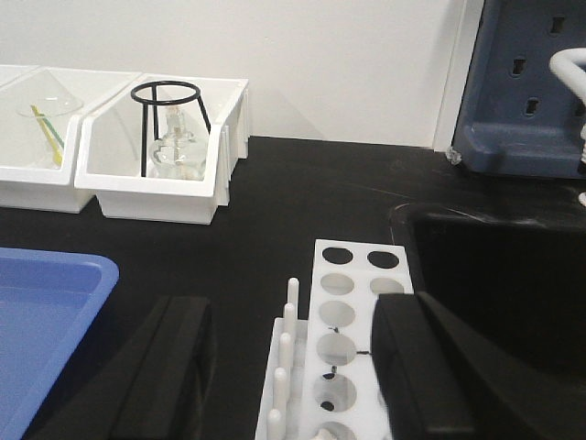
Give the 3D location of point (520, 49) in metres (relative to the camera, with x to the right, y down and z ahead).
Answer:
(0.309, -0.215, 0.618)

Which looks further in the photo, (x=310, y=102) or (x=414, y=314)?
(x=310, y=102)

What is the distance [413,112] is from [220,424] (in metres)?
0.545

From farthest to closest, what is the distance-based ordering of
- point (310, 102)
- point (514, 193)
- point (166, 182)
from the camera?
point (310, 102) → point (514, 193) → point (166, 182)

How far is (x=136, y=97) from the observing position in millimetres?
527

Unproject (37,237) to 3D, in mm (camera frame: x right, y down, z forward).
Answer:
(-283, 34, 511)

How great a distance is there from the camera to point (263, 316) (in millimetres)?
417

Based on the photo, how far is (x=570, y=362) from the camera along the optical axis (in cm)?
52.9

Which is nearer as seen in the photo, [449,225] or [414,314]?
[414,314]

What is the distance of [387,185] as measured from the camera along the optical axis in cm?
62.7

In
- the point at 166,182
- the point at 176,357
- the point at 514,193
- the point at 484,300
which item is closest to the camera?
the point at 176,357

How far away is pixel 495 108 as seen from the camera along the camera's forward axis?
2.181 feet

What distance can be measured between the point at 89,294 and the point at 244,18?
1.465ft

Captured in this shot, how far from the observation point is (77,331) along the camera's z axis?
1.168ft

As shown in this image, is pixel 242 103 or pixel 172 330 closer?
pixel 172 330

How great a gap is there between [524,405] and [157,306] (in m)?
0.076

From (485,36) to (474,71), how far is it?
4.7cm

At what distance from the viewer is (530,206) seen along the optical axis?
1.929 feet

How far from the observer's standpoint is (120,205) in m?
0.530

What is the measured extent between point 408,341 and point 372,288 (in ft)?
0.731

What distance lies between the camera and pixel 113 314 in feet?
1.363

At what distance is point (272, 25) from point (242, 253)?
0.362 m

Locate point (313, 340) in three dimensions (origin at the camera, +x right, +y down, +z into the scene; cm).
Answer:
(1.3, 8.0, 27.3)
